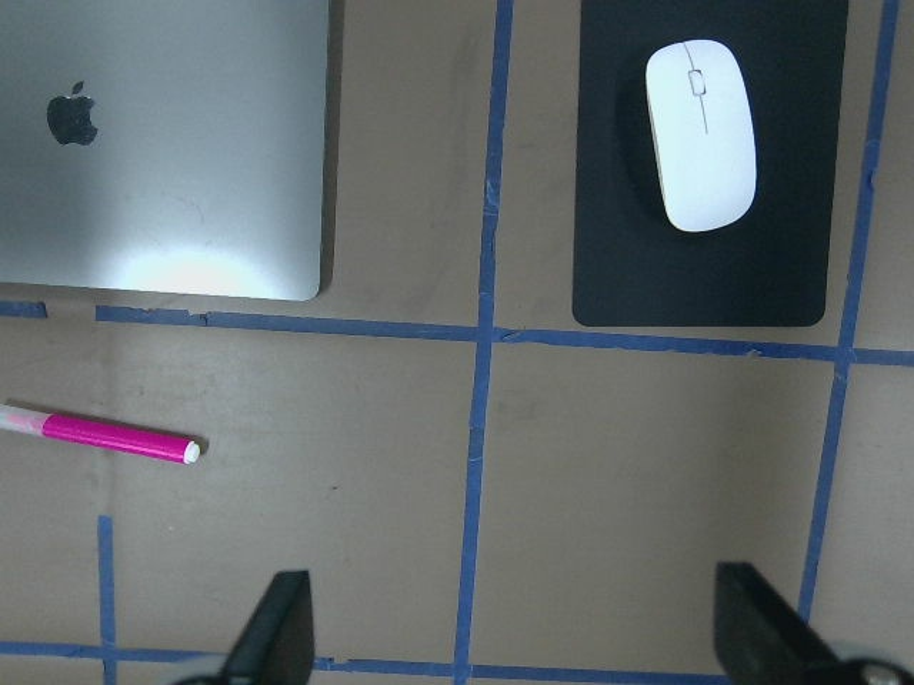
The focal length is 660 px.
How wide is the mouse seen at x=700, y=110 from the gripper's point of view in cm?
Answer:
5.9
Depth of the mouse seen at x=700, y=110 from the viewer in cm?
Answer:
39.0
